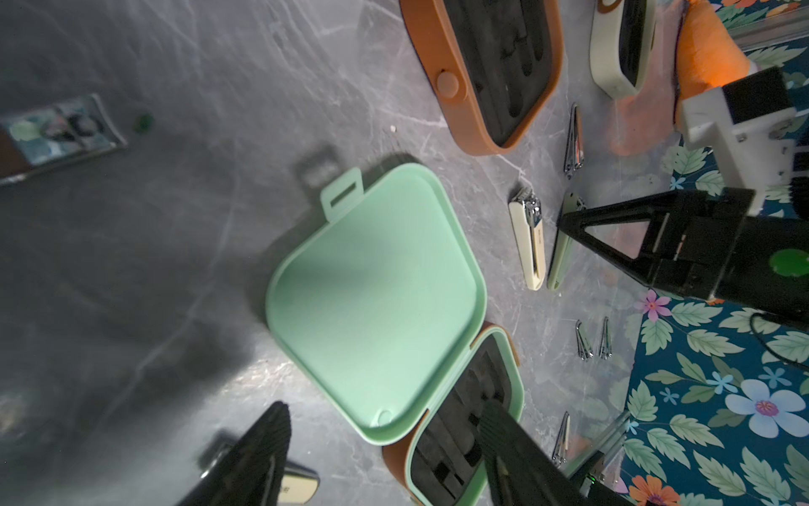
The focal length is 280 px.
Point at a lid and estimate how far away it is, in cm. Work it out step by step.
Position in the image: (377, 292)
Opposite edges: (301, 368), (459, 225)
Size in pixels = sqrt((459 - 301)^2 + (368 - 225)^2) = 213 px
Physical size: about 11.1 cm
Depth = focal length * physical size / size in pixels = 280 * 11.1 / 213 = 14.6 cm
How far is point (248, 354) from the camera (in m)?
0.110
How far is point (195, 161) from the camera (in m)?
0.091
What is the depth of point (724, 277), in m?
0.184
